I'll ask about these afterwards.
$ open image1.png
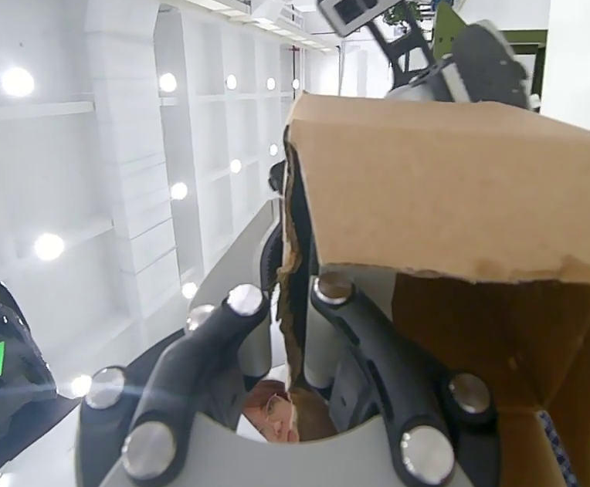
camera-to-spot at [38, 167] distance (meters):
3.77
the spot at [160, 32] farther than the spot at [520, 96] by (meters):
4.34
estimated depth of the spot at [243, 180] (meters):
5.95
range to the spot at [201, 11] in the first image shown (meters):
4.34
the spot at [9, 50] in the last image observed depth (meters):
3.31
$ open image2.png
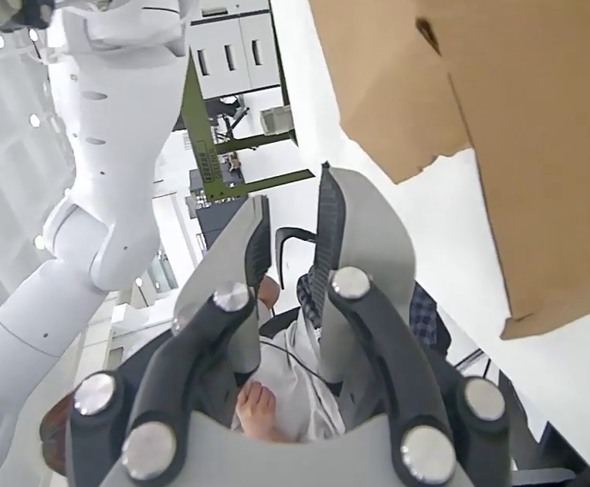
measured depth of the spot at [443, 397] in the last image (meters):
0.07
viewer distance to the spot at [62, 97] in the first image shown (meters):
3.83
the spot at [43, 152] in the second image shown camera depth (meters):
5.24
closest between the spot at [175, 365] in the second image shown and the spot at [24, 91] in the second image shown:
spot at [175, 365] in the second image shown
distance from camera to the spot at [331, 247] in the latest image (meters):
0.10
